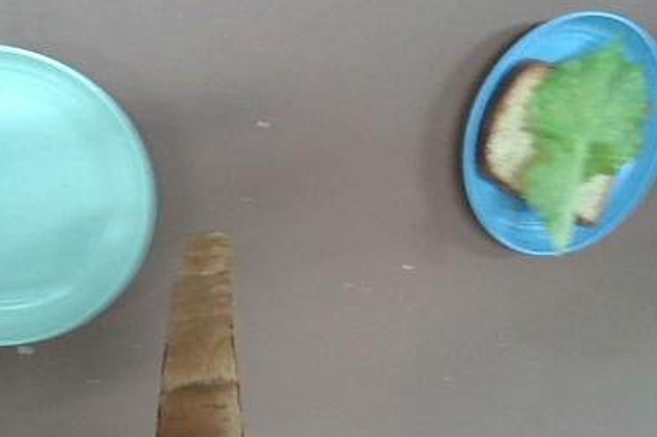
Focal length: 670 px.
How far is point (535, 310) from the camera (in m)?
0.622
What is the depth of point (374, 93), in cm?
50.3
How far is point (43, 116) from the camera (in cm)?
43.1
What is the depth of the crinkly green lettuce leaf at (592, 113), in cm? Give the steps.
Physical size ~ 13.1 cm
Edges: (526, 199), (632, 63)
Size in the image = sqrt((632 - 526)**2 + (199 - 63)**2) = 172 px
Distance = focal length * physical size / size in the image = 670 * 13.1 / 172 = 51.0 cm
